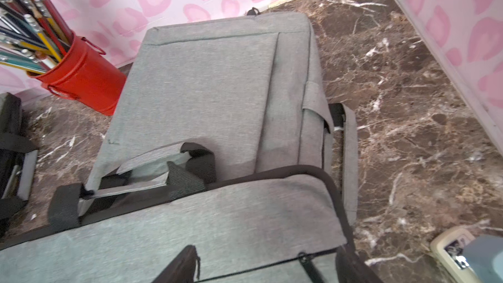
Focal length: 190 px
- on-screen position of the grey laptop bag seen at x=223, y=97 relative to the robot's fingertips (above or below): above
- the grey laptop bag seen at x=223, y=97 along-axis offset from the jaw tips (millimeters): 193
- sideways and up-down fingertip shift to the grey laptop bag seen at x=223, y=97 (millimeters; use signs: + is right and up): -59, +32
